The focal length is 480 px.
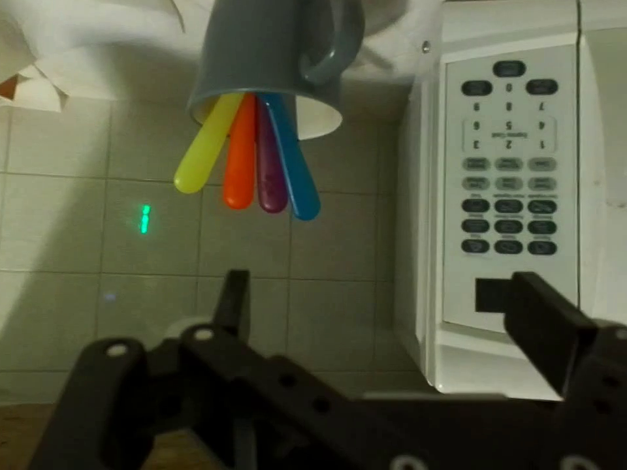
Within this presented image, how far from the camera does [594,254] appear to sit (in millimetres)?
276

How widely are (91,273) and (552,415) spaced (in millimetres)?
550

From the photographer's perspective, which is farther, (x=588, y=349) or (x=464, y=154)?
(x=464, y=154)

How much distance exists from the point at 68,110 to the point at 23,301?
22.8 cm

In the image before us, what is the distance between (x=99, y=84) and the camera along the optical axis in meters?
0.51

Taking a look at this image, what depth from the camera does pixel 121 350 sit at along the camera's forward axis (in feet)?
0.34

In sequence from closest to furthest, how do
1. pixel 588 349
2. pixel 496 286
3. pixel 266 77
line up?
1. pixel 588 349
2. pixel 266 77
3. pixel 496 286

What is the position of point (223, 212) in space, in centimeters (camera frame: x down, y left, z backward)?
(-2.8, 11.1, -58.1)

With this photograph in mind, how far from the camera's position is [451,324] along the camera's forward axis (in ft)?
0.95

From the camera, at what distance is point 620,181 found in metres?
0.27

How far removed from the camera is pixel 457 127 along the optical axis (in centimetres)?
30.2

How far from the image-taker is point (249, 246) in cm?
58.4

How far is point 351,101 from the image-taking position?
0.55 m

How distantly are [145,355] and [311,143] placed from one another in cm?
52.7

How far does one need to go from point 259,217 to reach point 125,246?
16.3 centimetres

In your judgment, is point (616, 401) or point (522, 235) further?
point (522, 235)

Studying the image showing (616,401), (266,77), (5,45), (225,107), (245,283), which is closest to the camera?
(616,401)

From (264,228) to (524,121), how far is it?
352mm

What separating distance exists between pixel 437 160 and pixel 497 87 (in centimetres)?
5.6

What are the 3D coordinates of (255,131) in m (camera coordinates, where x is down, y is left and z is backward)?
(-0.075, 0.043, -0.344)

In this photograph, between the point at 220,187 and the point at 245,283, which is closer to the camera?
the point at 245,283

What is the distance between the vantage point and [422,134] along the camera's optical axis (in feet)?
1.19

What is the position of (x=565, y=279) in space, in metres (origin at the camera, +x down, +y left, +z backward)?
(0.025, -0.145, -0.285)
